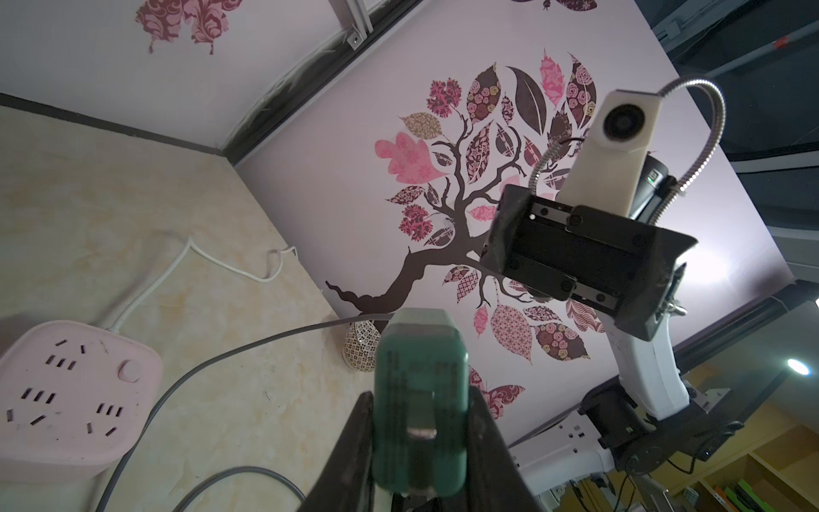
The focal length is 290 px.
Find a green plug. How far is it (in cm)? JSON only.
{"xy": [418, 398], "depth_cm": 7.6}
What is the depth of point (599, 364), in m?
0.74
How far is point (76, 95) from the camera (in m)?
0.40
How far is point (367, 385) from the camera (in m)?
0.62
